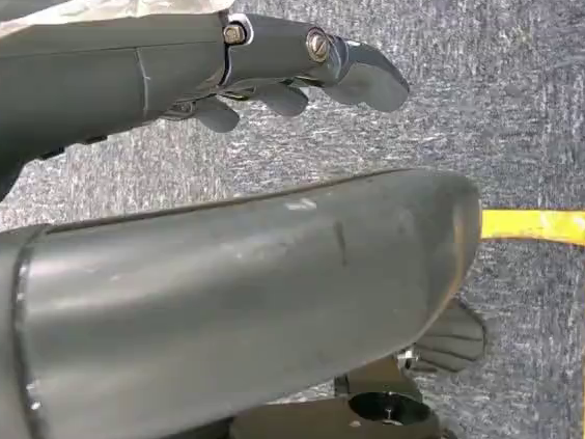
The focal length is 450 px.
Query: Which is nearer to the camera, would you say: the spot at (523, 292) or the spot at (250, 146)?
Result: spot at (523, 292)
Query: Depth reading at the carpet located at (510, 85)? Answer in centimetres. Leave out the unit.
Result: 57.9
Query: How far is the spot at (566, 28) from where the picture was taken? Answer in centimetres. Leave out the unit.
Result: 55.3
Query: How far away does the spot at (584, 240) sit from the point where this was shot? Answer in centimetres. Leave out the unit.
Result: 53.5
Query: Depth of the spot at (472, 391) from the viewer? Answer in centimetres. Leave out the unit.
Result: 58.5
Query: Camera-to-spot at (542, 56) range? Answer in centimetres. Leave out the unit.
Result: 56.4
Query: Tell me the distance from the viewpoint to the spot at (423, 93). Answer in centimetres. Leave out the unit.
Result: 63.1
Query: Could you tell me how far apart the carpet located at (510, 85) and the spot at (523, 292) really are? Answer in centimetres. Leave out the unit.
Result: 26.6
